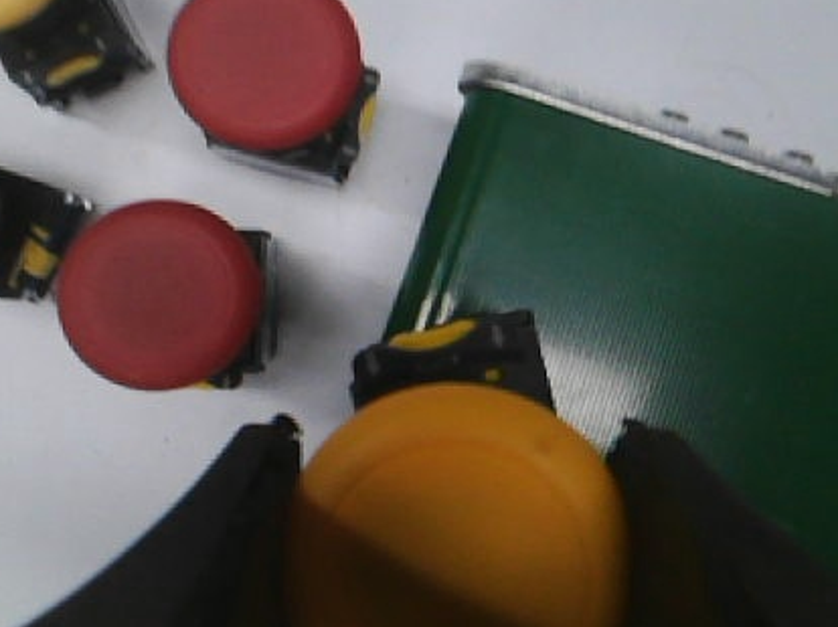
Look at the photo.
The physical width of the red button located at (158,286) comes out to 1.5in.
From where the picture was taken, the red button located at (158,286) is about 7.6in away.
